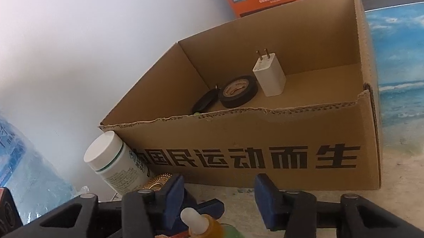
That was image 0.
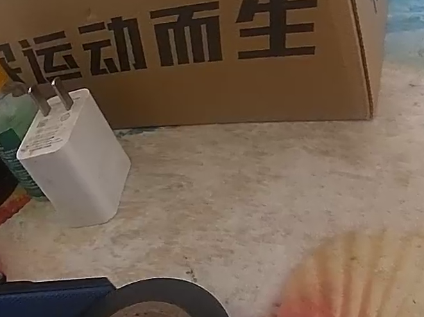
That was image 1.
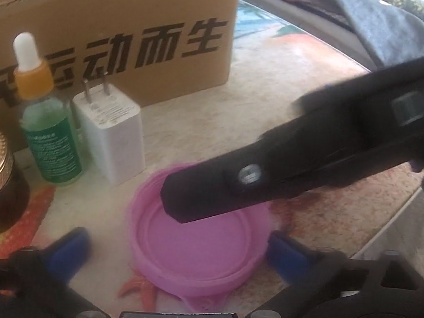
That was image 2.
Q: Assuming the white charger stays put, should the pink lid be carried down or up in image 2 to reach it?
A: Up.
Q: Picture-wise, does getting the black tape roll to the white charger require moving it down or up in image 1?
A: Up.
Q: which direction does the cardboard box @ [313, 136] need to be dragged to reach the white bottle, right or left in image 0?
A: Left.
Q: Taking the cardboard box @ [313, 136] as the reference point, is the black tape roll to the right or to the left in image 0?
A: Left.
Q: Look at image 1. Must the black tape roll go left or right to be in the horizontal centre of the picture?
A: Right.
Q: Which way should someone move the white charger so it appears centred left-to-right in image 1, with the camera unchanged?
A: Right.
